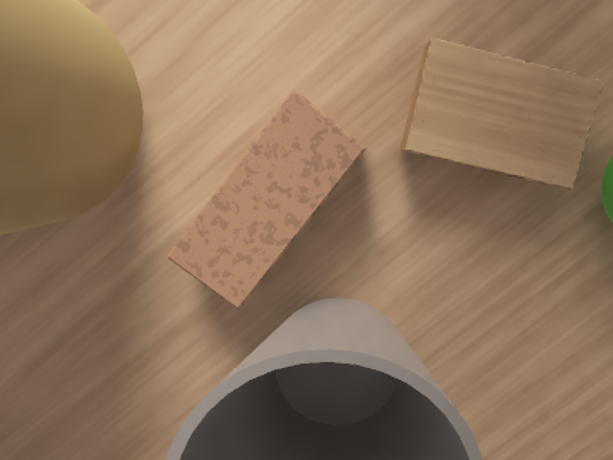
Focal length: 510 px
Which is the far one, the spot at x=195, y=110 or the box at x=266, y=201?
The spot at x=195, y=110.
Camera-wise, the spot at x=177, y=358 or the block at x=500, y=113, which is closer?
The block at x=500, y=113.
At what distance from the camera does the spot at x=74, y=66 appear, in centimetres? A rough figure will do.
15 cm.
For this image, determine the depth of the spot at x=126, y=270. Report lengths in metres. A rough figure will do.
0.20 m.
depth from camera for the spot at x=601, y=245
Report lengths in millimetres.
183 mm.
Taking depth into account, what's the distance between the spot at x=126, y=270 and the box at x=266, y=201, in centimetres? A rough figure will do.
7 cm.
